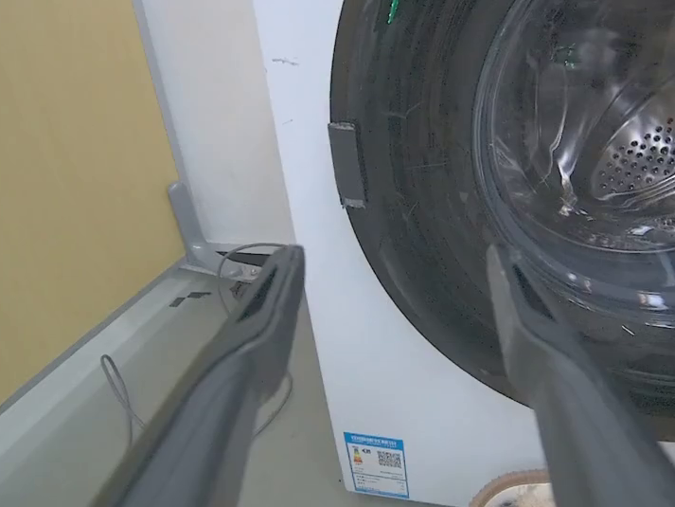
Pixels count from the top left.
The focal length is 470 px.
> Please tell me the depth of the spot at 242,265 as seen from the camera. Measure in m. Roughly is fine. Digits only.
1.12
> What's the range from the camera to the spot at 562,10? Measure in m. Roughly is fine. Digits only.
0.28
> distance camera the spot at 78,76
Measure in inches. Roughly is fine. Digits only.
32
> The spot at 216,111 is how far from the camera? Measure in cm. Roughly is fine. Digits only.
97
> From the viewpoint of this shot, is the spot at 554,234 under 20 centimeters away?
no
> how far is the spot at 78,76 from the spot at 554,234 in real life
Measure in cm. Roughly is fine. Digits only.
81
